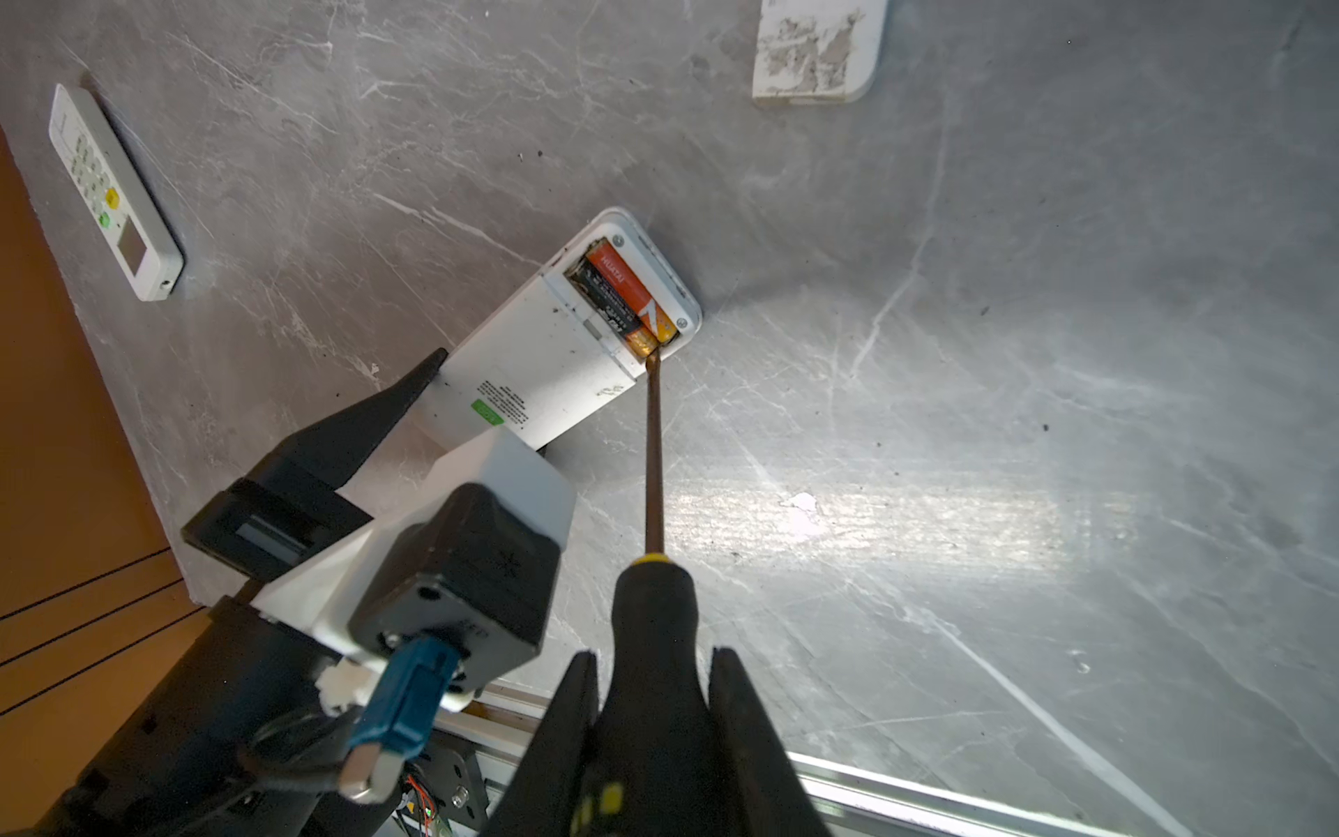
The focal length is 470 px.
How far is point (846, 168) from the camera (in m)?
0.155
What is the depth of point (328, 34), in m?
0.231
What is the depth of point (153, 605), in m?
0.494
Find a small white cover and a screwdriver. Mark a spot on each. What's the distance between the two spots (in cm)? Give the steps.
Small white cover: pixel (814, 51), depth ~ 14.2 cm
Screwdriver: pixel (654, 464), depth ~ 13.5 cm
Difference across the image ~ 12.6 cm
Depth difference = 14.2 - 13.5 = 0.7 cm
Distance = sqrt(difference across the image**2 + depth difference**2) = sqrt(12.6**2 + 0.7**2) = 12.6 cm
